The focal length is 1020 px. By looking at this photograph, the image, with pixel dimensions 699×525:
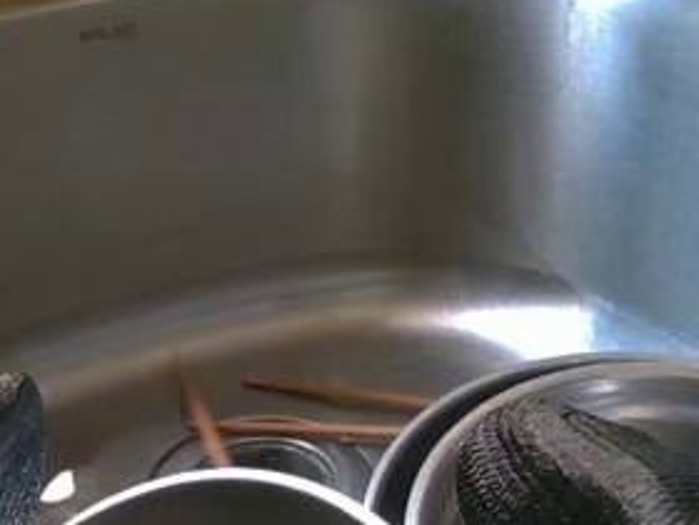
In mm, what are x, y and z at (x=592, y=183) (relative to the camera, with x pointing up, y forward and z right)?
(37, 527, 117)

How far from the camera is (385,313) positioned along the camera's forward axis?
0.58 m

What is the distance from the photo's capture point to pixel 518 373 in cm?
38.8

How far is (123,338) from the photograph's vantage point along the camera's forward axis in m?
0.54

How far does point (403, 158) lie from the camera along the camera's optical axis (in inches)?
22.45

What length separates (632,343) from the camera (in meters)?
0.52

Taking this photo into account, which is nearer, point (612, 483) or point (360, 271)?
point (612, 483)

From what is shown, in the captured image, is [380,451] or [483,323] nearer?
[380,451]

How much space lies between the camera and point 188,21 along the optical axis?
20.59 inches

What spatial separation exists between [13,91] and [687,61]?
1.015 feet

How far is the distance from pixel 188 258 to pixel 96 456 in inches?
4.98

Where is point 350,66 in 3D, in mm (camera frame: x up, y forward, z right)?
(103, 553, -1)

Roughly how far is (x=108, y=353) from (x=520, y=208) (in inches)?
9.10

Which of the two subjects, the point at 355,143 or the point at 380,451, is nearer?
the point at 380,451

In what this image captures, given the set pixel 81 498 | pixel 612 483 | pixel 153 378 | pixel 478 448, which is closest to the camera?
pixel 612 483

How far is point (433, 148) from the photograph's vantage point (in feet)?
1.86

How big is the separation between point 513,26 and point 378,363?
18.5cm

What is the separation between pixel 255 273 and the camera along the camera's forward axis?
57.8cm

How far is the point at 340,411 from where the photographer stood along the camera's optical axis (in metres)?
0.54

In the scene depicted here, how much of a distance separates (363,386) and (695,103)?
20.7 centimetres

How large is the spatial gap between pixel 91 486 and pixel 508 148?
27.3 centimetres

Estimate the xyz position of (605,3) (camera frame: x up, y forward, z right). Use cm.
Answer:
(11.8, 50.3, 11.6)

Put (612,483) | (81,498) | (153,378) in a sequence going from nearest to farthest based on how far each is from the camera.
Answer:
(612,483) < (81,498) < (153,378)
